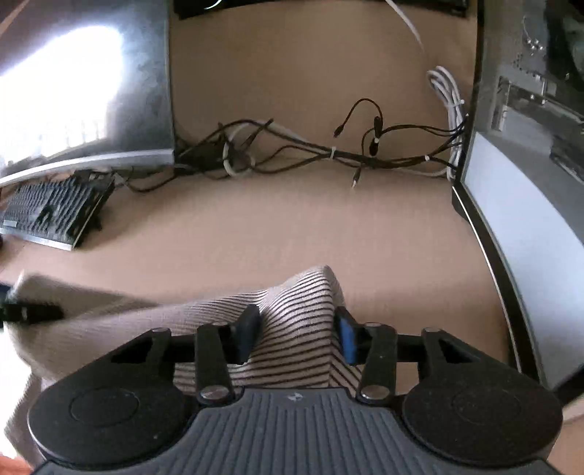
<question>From the camera, how far is point column 231, row 434, in m? Number only.</question>
<answer>0.043</answer>
<question>Between point column 123, row 100 and point column 214, row 44, how far is it, in m? Number only.</question>
<answer>0.214</answer>
<question>what is distance of point column 332, row 247 to the camera
(Unit: m) Number only.</question>
<answer>0.300</answer>
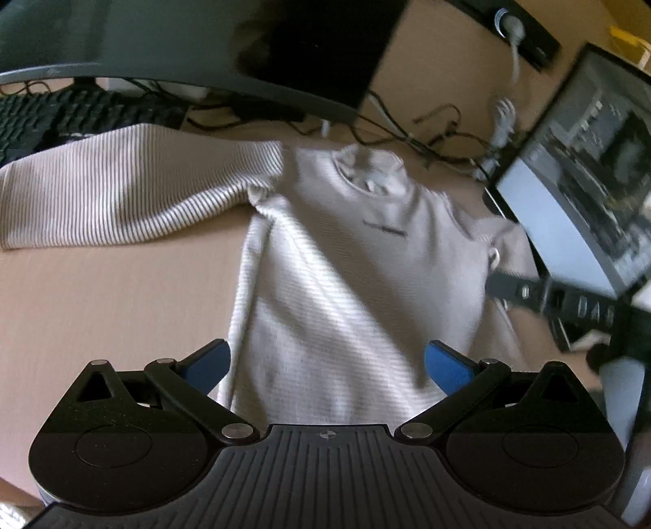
<question>From the camera, how far is point column 309, row 244, in m? Number only.</question>
<answer>0.233</answer>
<question>Between point column 241, row 41 and point column 409, row 369, how far is it, in m? Number only.</question>
<answer>0.316</answer>
<question>what is distance of point column 241, row 41 to the camera
(Unit: m) Number only.</question>
<answer>0.217</answer>
